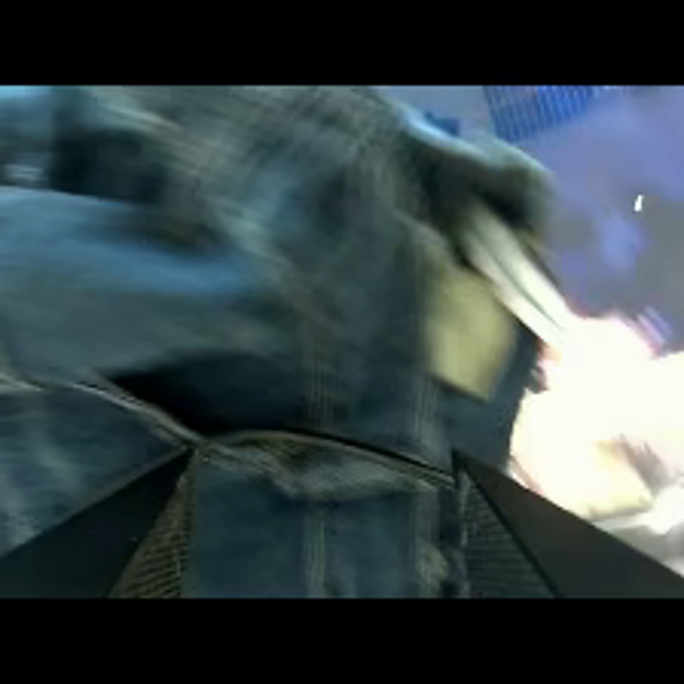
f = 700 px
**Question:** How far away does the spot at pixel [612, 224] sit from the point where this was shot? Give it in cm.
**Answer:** 24.1

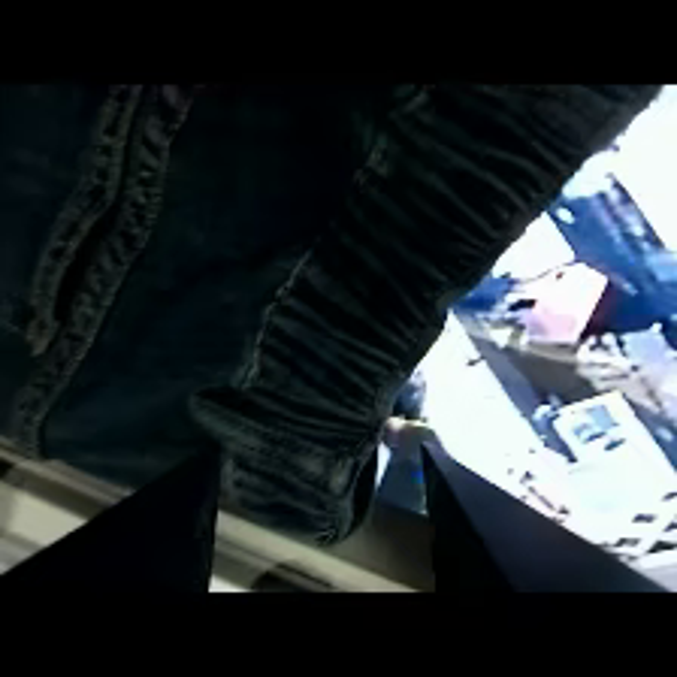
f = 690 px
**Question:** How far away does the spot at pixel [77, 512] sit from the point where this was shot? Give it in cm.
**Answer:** 31.0

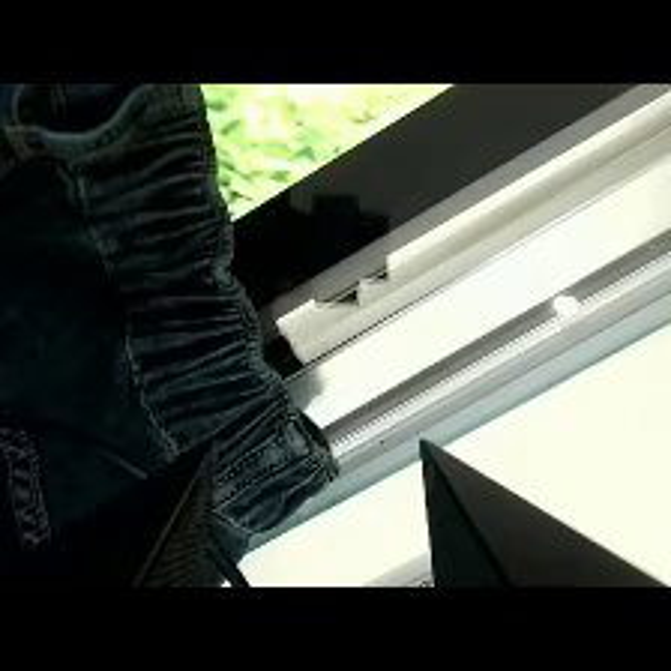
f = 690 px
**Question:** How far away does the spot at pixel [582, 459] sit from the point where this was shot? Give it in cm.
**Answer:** 27.2

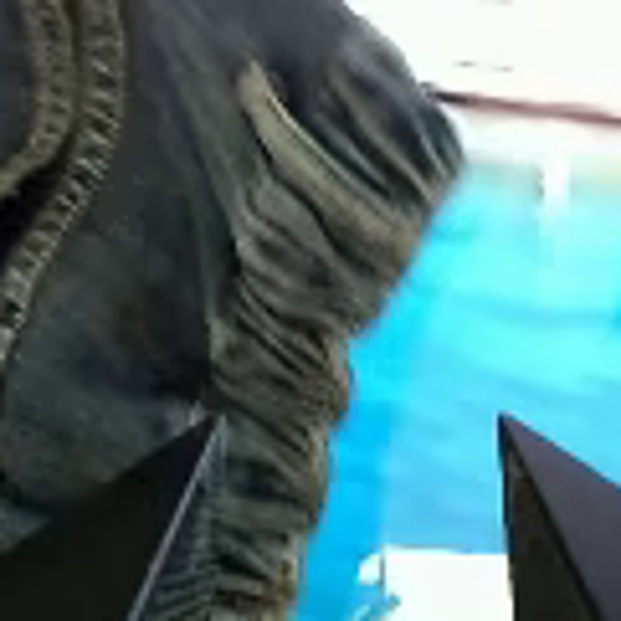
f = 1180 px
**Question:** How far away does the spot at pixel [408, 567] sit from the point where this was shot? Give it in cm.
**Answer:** 29.4

